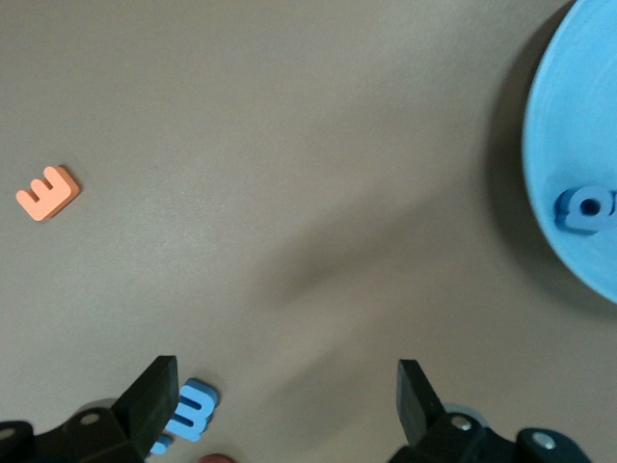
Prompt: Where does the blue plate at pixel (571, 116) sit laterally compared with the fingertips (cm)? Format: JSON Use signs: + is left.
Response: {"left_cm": -15.0}

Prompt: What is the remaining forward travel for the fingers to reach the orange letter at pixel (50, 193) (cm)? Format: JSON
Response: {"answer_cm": 5.8}

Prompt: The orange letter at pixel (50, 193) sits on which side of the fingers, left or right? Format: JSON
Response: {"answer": "left"}

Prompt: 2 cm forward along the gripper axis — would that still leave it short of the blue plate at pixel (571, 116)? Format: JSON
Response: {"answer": true}

